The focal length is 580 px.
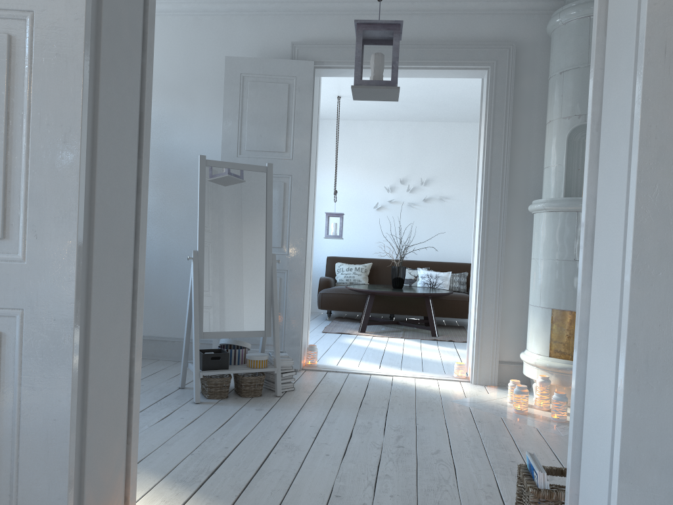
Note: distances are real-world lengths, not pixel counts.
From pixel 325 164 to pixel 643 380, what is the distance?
7.47m

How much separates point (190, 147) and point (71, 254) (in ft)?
11.0

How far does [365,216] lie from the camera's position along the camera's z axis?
331 inches

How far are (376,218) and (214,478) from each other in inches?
248

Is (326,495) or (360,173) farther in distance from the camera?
(360,173)

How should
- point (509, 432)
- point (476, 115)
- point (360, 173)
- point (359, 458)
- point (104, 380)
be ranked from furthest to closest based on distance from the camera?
point (360, 173) → point (476, 115) → point (509, 432) → point (359, 458) → point (104, 380)

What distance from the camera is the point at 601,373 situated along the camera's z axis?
56.3 inches

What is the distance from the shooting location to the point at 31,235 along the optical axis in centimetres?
141

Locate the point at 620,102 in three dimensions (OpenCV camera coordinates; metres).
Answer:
(0.68, -0.38, 1.39)

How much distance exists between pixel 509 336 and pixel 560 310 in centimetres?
66

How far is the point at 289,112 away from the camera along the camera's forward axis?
438cm

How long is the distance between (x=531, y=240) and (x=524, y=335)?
0.70m

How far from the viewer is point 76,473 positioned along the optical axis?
1496mm

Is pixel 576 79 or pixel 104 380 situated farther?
pixel 576 79

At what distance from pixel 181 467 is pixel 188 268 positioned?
2.38 metres

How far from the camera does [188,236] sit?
462 centimetres

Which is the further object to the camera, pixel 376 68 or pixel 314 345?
pixel 314 345

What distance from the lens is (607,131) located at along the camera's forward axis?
4.83 ft

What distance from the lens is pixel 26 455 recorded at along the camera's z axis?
143cm

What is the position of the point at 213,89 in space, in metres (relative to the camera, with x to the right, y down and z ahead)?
(-0.97, -1.36, 4.57)

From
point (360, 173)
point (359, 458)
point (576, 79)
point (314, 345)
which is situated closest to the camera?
point (359, 458)

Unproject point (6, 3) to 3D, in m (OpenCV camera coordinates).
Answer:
(-0.79, -0.62, 1.40)

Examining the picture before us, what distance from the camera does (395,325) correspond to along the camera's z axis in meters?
7.43
